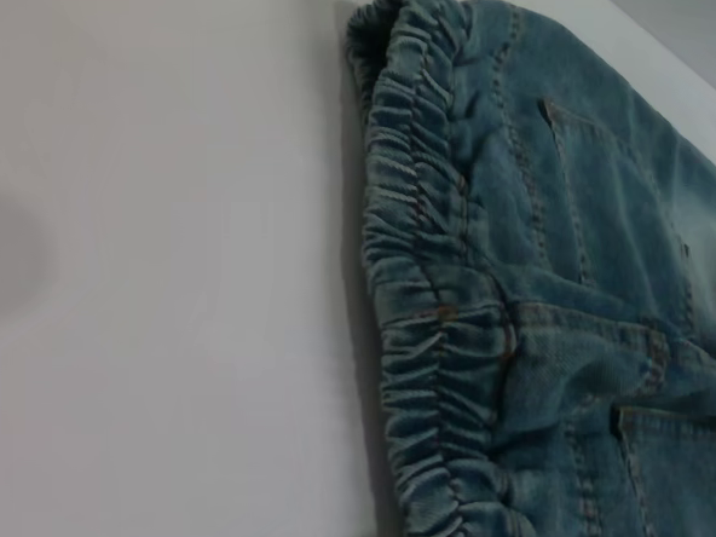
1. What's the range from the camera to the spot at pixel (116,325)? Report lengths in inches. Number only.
7.5
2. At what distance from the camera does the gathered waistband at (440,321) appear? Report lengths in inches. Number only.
9.5
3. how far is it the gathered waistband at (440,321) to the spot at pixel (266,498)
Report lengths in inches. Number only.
3.1
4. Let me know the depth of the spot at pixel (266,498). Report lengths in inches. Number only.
8.0
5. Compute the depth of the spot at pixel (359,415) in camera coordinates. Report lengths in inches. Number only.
9.3
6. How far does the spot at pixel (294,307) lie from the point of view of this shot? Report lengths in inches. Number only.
9.2
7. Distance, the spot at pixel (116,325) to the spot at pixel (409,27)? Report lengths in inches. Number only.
6.3
